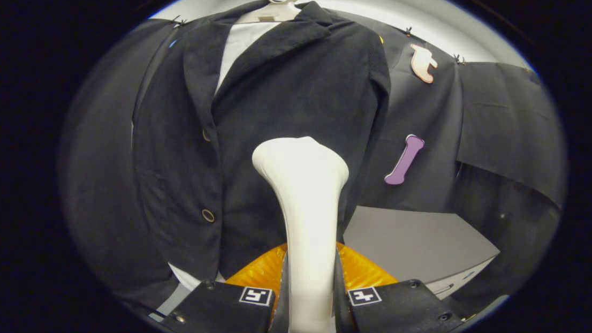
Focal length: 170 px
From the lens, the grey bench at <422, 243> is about 26.1 centimetres away.
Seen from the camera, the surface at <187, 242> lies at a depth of 23.0 centimetres.
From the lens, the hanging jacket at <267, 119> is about 20.2 centimetres away.
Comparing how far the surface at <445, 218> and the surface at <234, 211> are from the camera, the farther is the surface at <445, 218>.
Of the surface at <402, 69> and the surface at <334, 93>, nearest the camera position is the surface at <334, 93>.
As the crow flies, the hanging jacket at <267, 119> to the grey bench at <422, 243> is 40.3 centimetres.
